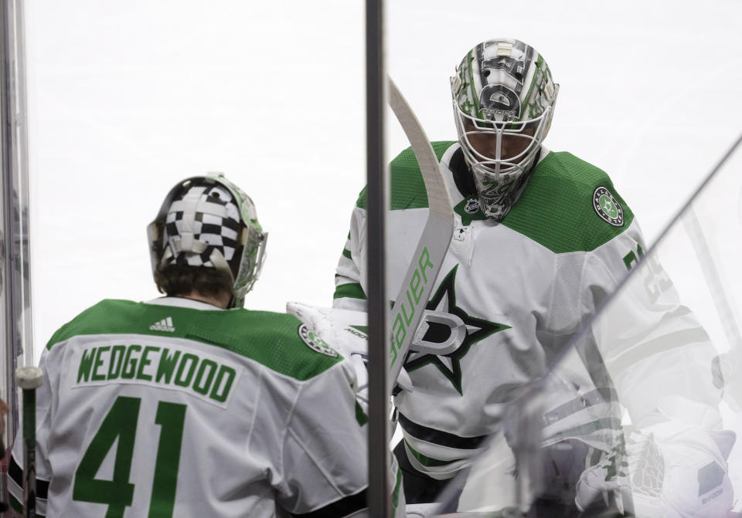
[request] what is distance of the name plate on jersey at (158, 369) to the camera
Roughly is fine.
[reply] 246 centimeters.
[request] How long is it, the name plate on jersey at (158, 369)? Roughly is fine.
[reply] 27 centimeters.
